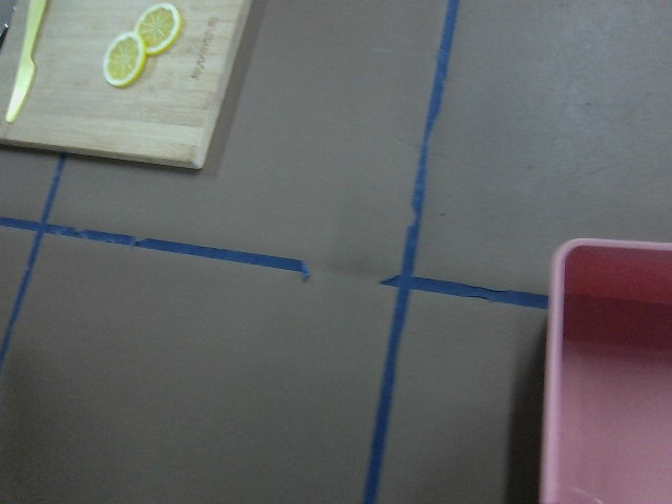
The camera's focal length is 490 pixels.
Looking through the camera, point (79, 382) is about 45.6 cm away.
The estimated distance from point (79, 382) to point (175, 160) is 22.9 cm.
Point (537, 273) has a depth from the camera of 35.3 cm.
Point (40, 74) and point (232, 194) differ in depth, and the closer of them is point (232, 194).
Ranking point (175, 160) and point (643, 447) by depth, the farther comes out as point (175, 160).
